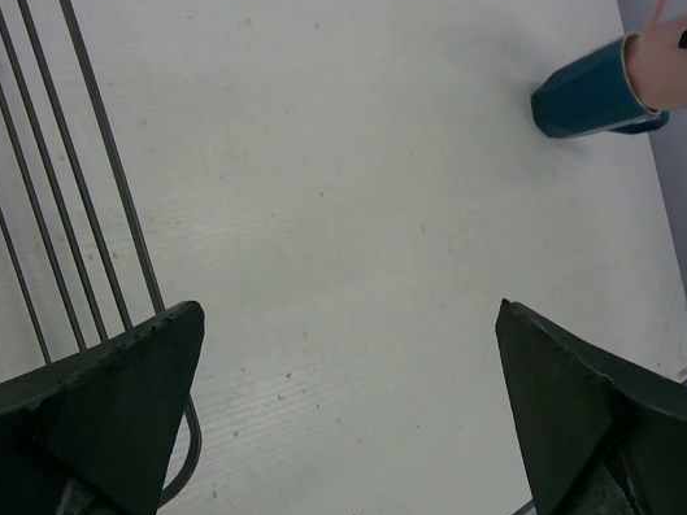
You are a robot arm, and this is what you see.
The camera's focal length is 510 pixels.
Which sits closer to the camera, the surface at [464, 195] or the surface at [27, 397], in this frame? Answer: The surface at [27, 397]
If I'm looking through this camera, how far away is the surface at [347, 317]? Answer: Around 0.380 m
Would you say the surface at [56, 262] is behind the surface at [90, 407], depth-wise, from the camera's view? Write 1 for yes and 0 for no. Answer: 1
Camera-wise, the surface at [346, 304] or the surface at [148, 365], which is closer? Answer: The surface at [148, 365]
Find the distance between the surface at [56, 262] and the surface at [27, 397]. Answer: Around 0.227 m
